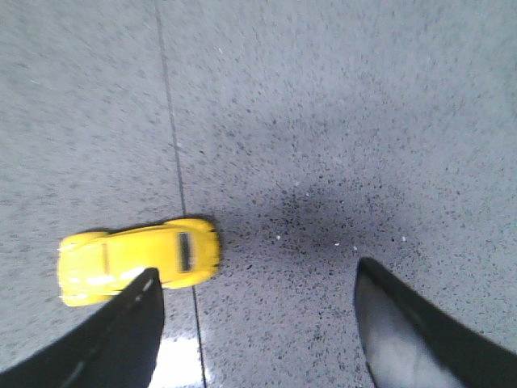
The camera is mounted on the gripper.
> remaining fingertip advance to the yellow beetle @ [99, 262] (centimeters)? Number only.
12.7
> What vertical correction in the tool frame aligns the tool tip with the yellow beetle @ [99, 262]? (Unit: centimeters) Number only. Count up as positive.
-6.7
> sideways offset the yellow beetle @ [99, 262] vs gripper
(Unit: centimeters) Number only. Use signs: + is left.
+10.5
